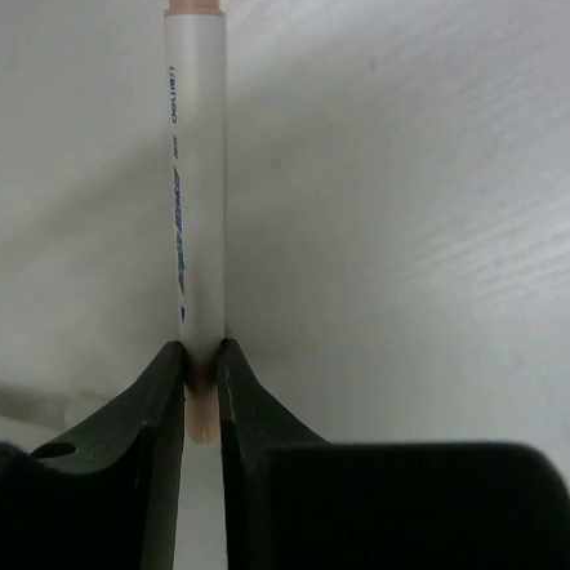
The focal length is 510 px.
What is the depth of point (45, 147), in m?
0.137
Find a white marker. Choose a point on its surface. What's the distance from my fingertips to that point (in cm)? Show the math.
Where the fingertips would meet: pixel (203, 352), depth ~ 14.9 cm
White marker: pixel (195, 18), depth ~ 10.5 cm
Forward = object depth - fingertip depth = 10.5 - 14.9 = -4.4 cm
Right of the fingertips ~ 0.0 cm
Down from the fingertips ~ -7.5 cm
Total distance = sqrt(forward**2 + right**2 + down**2) = sqrt((-4.4)**2 + 0.0**2 + (-7.5)**2) = 8.7 cm
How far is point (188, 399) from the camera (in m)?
0.142
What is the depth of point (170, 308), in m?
0.152
